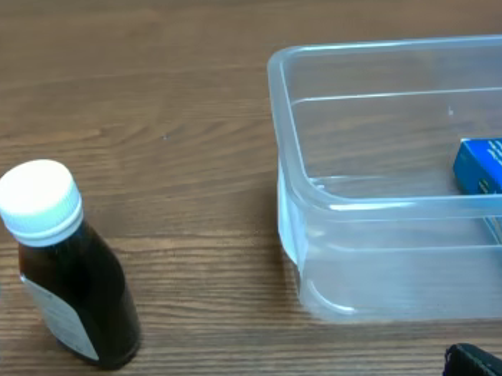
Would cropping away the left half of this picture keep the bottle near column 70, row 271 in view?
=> no
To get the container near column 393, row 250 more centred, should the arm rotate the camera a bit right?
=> yes
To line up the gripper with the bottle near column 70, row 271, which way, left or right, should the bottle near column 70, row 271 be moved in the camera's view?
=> right
